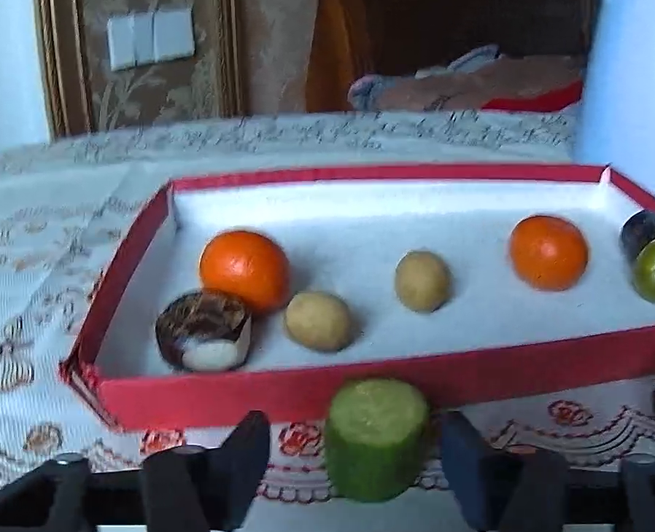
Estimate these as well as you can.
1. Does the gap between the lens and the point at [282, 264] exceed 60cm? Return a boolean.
false
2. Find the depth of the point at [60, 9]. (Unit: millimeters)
That's 746mm.
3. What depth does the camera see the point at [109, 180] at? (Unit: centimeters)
About 45.4cm.
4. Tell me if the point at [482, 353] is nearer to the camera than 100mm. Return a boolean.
false
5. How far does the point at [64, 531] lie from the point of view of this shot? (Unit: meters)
About 0.067m.
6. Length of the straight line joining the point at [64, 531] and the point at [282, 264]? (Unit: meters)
Approximately 0.186m.
